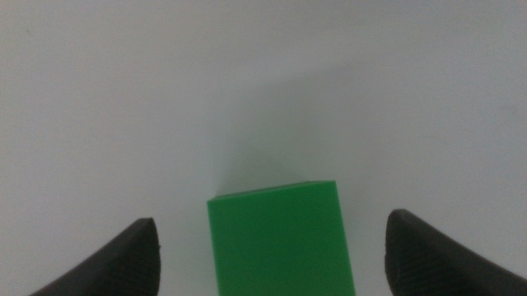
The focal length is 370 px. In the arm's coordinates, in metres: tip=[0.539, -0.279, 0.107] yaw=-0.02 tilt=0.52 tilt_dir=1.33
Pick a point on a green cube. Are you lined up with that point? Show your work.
Green cube: at (282, 239)
Spot straight below the gripper: (269, 239)
Offset right in the image ≈ 0.005 m
Offset up in the image ≈ 0.000 m
Image right, in the arm's axes = (cos(yaw), sin(yaw)) = (cos(-0.02), sin(-0.02)) = (1.000, -0.020)
Image up, in the arm's axes = (-sin(yaw), cos(yaw)) = (0.020, 1.000)
Move = offset right · image right + offset up · image up = 0.005 · (1.000, -0.020) + 0.000 · (0.020, 1.000) = (0.005, 0.000) m
New position = tip + move = (0.539, -0.279) + (0.005, 0.000) = (0.544, -0.279) m
Distance to move = √(0.005² + 0.000²) = 0.005 m
Lined up (within 0.02 m)? 0.005 < 0.02, so yes
